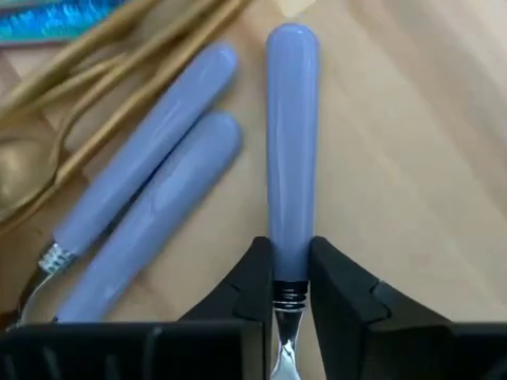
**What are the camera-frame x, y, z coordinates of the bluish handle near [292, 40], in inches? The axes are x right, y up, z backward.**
(0.3, 1.8, -4.1)

